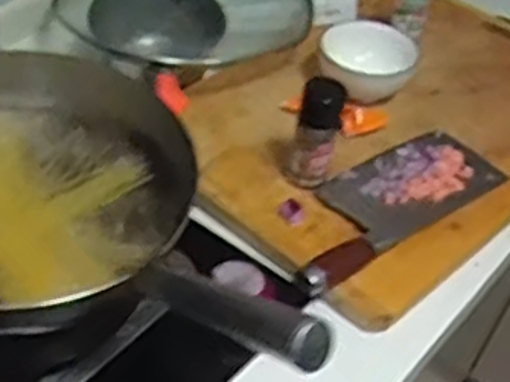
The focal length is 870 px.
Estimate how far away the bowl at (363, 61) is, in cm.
99.2
